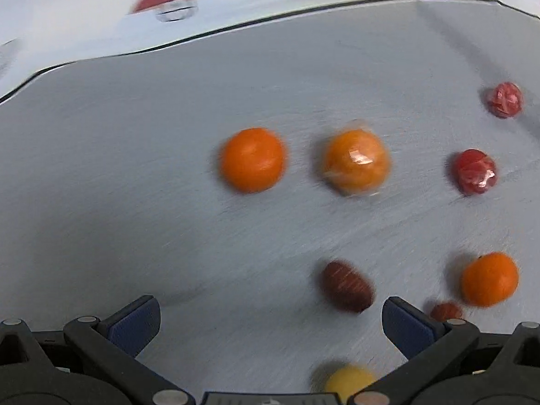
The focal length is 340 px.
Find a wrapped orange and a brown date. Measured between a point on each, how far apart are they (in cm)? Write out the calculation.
Wrapped orange: at (356, 161), depth ≈ 18.6 cm
Brown date: at (347, 286), depth ≈ 17.4 cm
Offset across the image ≈ 6.7 cm
Depth offset = 18.6 − 17.4 = 1.2 cm
Total distance = √(offset across the image² + depth offset²) = √(6.7² + 1.2²) = 6.8 cm
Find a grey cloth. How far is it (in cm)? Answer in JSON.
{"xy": [100, 186], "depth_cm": 19.6}
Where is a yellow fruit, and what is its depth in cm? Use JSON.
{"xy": [348, 381], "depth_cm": 15.6}
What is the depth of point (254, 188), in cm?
19.5
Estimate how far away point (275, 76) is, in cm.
23.6
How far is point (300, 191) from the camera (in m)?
0.20
